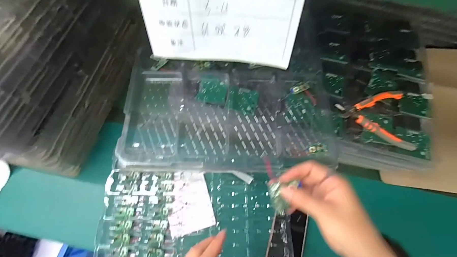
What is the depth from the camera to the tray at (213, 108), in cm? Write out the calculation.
Edge pixels: (124, 107), (336, 141)
True size across the line of sight ~ 42.9 cm
Size in pixels = sqrt((336 - 124)**2 + (141 - 107)**2) = 215 px
Focal length ~ 200 px
Depth = focal length * true size / size in pixels = 200 * 42.9 / 215 = 39.9 cm
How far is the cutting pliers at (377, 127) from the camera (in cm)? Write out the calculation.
Edge pixels: (334, 104), (416, 148)
True size across the line of sight ~ 18.9 cm
Size in pixels = sqrt((416 - 334)**2 + (148 - 104)**2) = 93 px
Depth = focal length * true size / size in pixels = 200 * 18.9 / 93 = 40.6 cm
